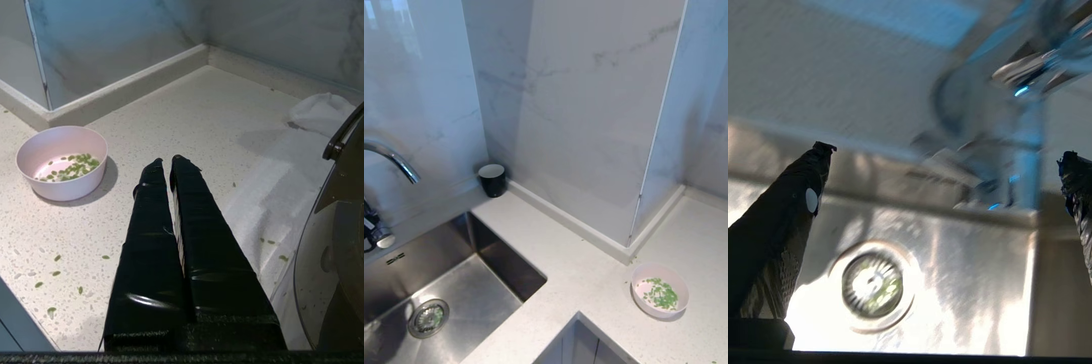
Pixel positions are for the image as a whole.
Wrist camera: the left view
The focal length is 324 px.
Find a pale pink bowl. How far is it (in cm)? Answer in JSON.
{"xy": [64, 189], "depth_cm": 39.2}
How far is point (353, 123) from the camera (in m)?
0.284
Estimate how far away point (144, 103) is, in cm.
59.8
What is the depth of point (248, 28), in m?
0.633
